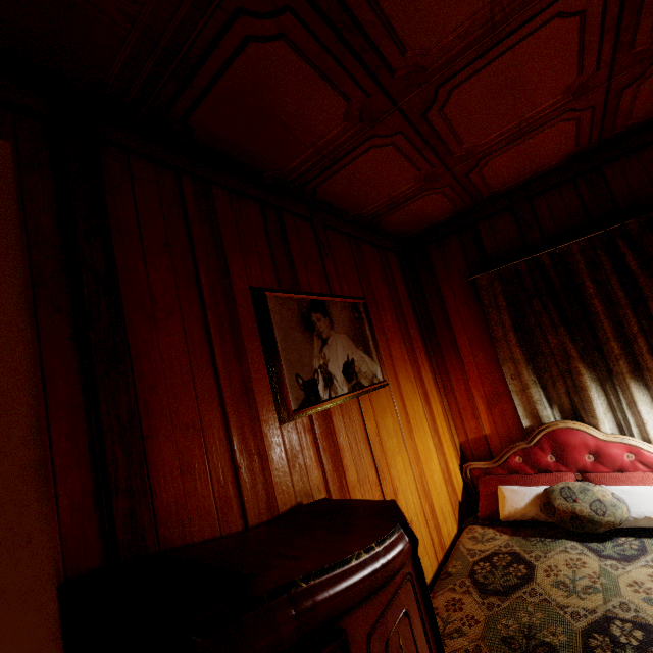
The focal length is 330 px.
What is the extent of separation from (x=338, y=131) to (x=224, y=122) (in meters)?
0.53

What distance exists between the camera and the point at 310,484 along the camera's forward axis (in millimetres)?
1462

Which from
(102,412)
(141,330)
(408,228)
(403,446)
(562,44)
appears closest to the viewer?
(102,412)

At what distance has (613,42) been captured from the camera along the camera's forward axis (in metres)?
1.45

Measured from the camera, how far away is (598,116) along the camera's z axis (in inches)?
77.8

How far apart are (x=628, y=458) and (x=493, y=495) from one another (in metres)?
0.90

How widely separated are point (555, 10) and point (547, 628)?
2.51 m

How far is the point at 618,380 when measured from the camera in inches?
88.6

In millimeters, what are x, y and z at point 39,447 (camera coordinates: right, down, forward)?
(-263, 111, 299)

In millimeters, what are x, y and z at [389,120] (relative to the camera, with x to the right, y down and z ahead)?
(304, -997, 1583)

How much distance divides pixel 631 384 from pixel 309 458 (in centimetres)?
226

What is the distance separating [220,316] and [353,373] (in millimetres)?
914

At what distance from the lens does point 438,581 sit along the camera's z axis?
1.94 metres

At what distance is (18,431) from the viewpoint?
0.29 metres

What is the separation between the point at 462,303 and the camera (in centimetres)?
295

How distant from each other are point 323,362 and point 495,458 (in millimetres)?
1863

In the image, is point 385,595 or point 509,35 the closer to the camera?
point 385,595

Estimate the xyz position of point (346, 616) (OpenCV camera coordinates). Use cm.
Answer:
(5, 66, 74)

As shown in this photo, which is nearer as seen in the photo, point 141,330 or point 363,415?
point 141,330

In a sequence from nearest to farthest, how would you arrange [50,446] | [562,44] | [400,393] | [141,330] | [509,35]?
[50,446], [141,330], [509,35], [562,44], [400,393]

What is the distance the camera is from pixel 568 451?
237cm

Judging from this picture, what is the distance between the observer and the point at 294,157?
167cm

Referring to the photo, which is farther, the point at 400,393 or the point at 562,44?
the point at 400,393
